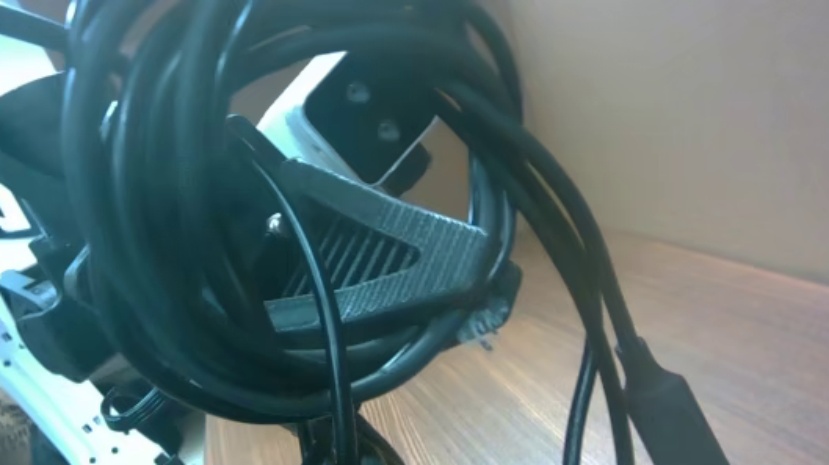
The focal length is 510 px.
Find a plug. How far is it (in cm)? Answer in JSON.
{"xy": [663, 409], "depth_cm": 9.7}
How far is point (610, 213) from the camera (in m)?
0.913
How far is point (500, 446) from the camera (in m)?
0.556
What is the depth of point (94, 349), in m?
0.250
